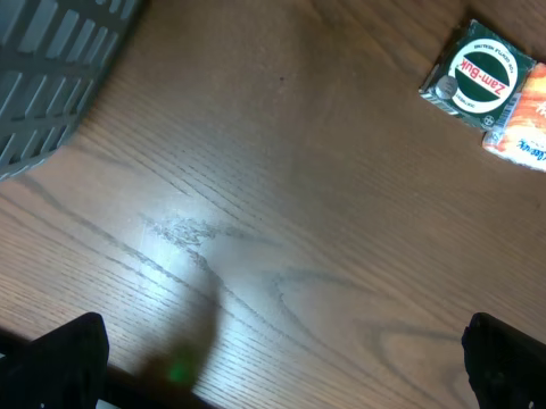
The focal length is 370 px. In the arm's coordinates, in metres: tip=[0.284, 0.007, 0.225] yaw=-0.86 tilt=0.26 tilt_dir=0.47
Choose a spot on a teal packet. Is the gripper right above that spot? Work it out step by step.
Teal packet: at (473, 84)
Where the gripper would land: (265, 189)
Gap right in the image ≈ 0.164 m
Gap up in the image ≈ 0.089 m
Image right, in the arm's axes = (cos(yaw), sin(yaw)) = (cos(-0.86), sin(-0.86)) = (0.652, -0.758)
Image up, in the arm's axes = (-sin(yaw), cos(yaw)) = (0.758, 0.652)
Move = gap right · image right + gap up · image up = 0.164 · (0.652, -0.758) + 0.089 · (0.758, 0.652) = (0.174, -0.066) m
Goal = tip + move = (0.284, 0.007) + (0.174, -0.066) = (0.458, -0.059) m
Distance to move = √(0.174² + (-0.066)²) = 0.186 m
Lined up (within 0.02 m)? 0.186 ≥ 0.02, so no
